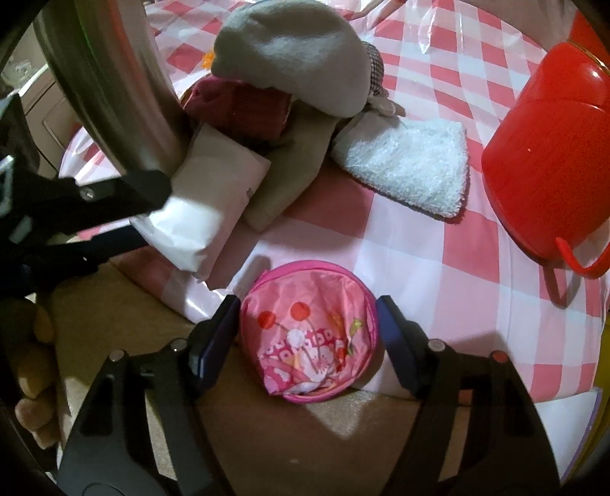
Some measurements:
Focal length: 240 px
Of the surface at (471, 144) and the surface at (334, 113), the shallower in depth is the surface at (334, 113).
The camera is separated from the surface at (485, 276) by 5.2 inches.
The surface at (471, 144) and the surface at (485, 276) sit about 5.9 inches from each other.
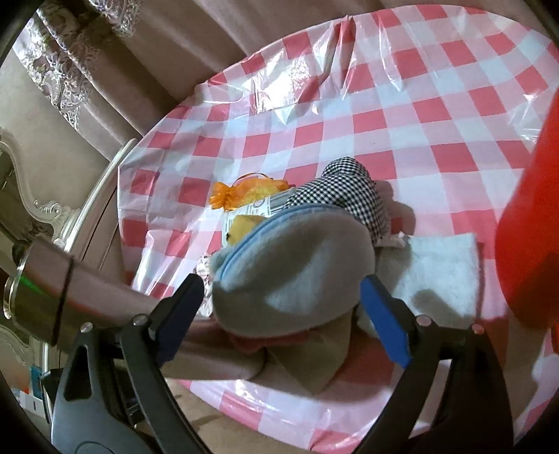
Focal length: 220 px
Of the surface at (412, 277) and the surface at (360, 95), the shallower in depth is the surface at (412, 277).
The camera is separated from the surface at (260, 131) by 17.0 inches.
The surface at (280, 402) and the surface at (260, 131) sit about 18.2 inches from each other.
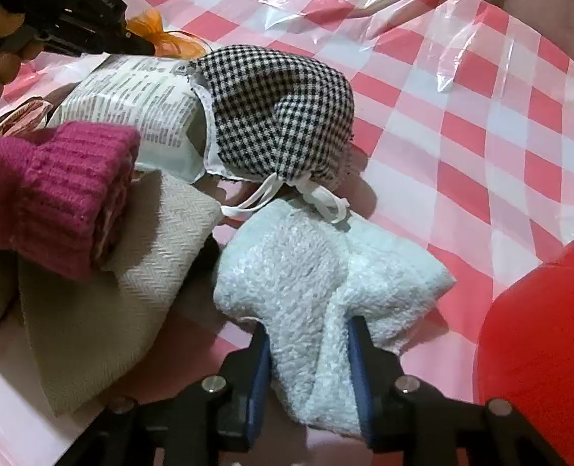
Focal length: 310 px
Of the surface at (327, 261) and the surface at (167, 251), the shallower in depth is the surface at (167, 251).
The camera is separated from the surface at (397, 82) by 13.0 inches.
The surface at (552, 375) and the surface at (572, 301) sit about 1.2 inches from each other.
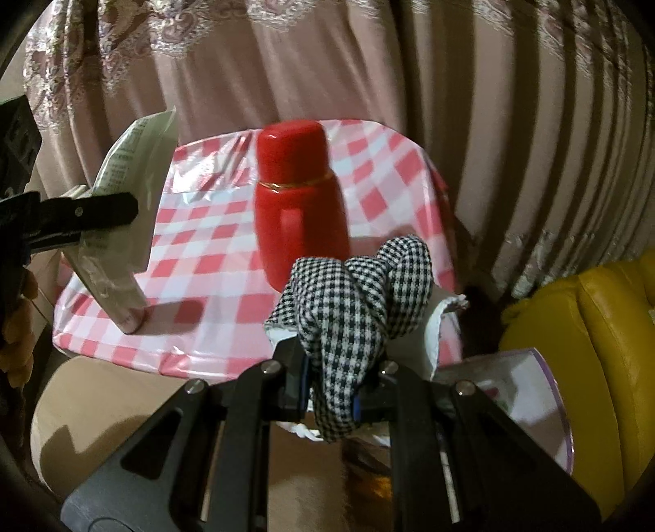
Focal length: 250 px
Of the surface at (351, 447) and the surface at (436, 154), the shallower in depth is the surface at (351, 447).
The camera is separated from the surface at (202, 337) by 12.3 inches.
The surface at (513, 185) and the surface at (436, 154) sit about 12.6 inches from each other.
